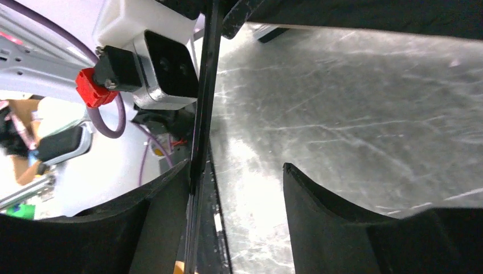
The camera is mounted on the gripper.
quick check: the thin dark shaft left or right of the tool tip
left
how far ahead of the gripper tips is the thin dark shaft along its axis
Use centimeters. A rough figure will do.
approx. 5 centimeters
